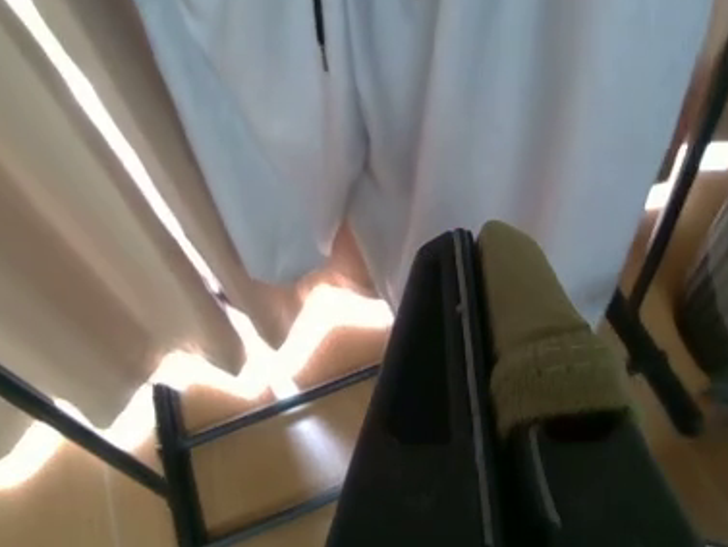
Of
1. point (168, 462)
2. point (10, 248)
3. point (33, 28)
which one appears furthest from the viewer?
point (168, 462)

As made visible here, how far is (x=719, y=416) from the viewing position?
900mm

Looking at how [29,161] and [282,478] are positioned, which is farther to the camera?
[282,478]

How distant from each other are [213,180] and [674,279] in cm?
76.4

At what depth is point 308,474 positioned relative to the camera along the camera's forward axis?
943 mm

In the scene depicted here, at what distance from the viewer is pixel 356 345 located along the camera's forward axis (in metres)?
1.039

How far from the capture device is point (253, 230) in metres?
0.745

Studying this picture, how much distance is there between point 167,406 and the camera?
3.236 ft

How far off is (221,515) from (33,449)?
1.050 ft

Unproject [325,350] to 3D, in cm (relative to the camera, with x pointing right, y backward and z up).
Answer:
(-6.0, -103.7, -12.6)

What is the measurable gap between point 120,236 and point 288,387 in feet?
1.317

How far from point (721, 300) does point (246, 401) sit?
0.717m

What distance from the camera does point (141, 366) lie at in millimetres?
955

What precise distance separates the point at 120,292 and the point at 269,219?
22.5 centimetres

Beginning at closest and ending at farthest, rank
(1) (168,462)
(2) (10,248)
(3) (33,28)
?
(3) (33,28)
(2) (10,248)
(1) (168,462)

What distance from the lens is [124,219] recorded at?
2.230 feet

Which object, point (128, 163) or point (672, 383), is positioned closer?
point (128, 163)

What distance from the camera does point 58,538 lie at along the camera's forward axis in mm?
939

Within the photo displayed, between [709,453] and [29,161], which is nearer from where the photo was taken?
[29,161]

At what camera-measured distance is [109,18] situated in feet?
1.700

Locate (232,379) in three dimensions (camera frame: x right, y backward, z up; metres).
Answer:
(-0.205, -1.020, -0.169)

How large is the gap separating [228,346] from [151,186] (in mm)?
343

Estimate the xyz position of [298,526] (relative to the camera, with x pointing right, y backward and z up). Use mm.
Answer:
(-93, -916, -367)
